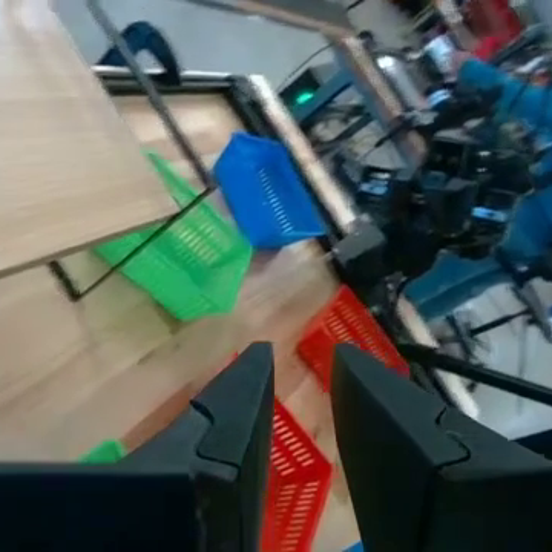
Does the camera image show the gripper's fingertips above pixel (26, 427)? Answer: Yes.
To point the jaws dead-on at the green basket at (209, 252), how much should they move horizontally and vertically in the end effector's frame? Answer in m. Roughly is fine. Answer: Shift 0.07 m left and 0.10 m down.
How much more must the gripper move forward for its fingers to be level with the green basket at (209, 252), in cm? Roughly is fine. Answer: Around 43 cm to go.
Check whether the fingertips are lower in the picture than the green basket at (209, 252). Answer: Yes.
